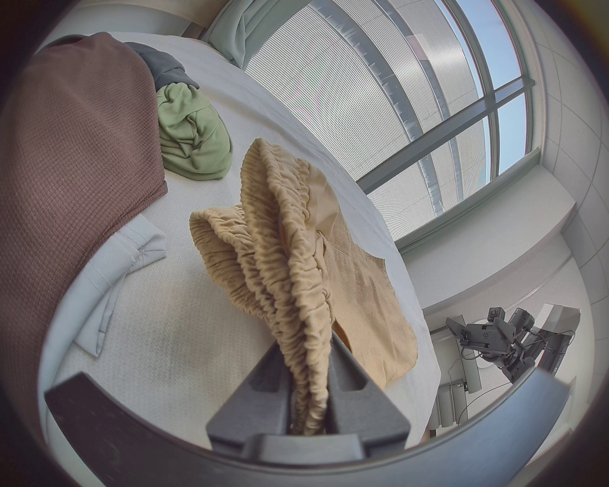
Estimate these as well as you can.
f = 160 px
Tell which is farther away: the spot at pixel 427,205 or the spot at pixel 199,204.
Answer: the spot at pixel 427,205
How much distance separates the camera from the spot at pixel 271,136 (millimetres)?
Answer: 327 millimeters
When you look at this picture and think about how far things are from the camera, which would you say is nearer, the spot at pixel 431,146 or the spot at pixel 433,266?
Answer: the spot at pixel 431,146
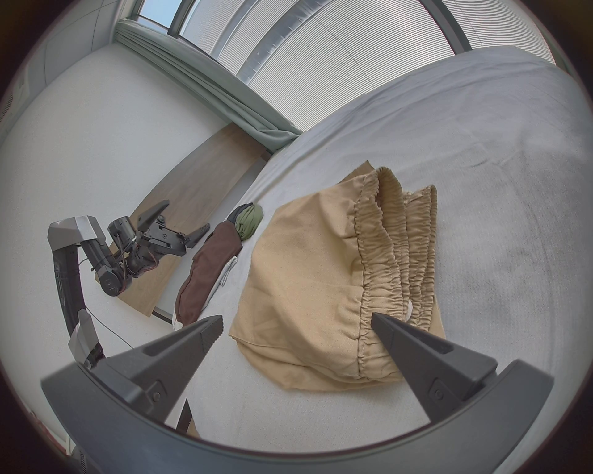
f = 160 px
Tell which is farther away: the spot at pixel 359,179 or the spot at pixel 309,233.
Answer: the spot at pixel 309,233
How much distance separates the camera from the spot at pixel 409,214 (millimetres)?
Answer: 118 millimeters
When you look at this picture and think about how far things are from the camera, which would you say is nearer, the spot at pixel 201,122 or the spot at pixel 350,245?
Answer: the spot at pixel 350,245
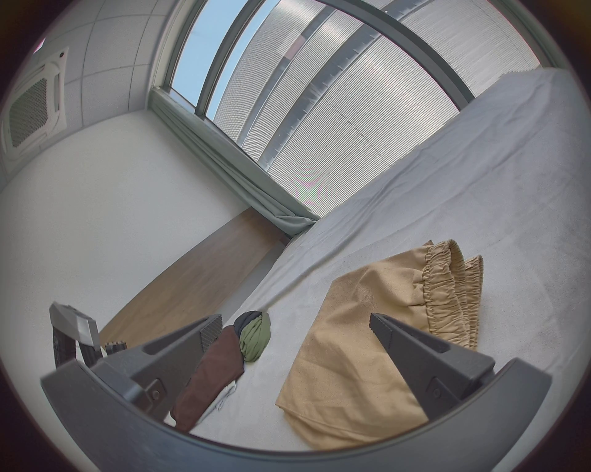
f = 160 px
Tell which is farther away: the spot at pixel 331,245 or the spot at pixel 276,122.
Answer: the spot at pixel 276,122
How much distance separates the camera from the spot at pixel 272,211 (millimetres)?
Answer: 1250 millimeters
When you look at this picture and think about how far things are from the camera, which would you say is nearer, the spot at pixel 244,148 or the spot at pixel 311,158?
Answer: the spot at pixel 311,158
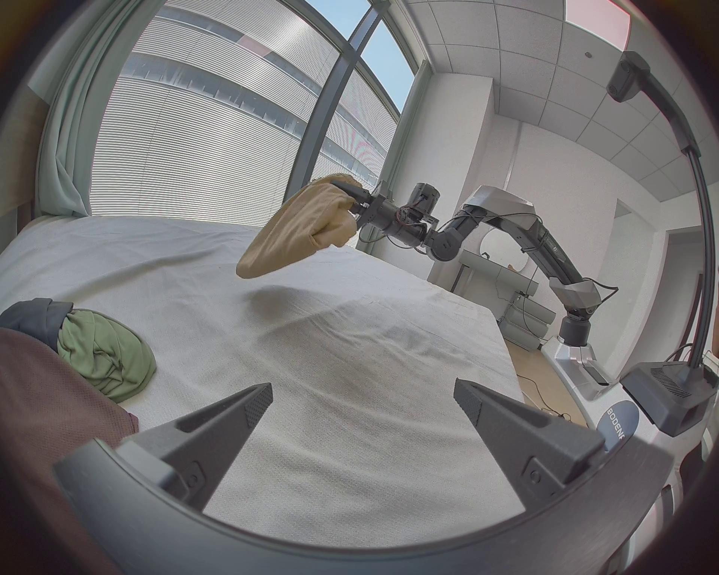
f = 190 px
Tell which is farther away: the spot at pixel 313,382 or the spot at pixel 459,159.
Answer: the spot at pixel 459,159
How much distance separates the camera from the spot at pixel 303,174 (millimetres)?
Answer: 1275 millimeters
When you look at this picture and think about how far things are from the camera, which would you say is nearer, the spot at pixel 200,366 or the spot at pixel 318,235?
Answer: the spot at pixel 200,366
